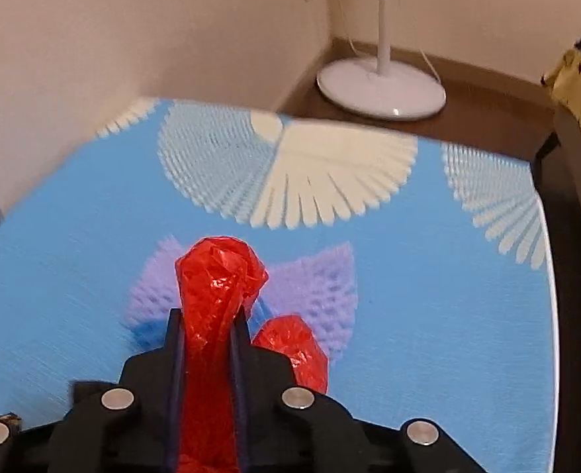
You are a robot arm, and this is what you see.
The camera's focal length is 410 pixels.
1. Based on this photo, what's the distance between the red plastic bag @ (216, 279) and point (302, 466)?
It's about 6.2 cm.
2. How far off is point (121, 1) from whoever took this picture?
37.7 cm from the camera.
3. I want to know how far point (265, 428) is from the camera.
7.6 cm from the camera.
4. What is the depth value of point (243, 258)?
It's roughly 12.2 cm from the lens.
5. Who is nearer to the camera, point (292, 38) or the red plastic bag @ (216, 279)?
Closer: the red plastic bag @ (216, 279)
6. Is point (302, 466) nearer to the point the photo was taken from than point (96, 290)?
yes
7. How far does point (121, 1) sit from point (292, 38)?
I'd say 63.5 cm.
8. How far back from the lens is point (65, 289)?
Somewhere near 26.4 cm.
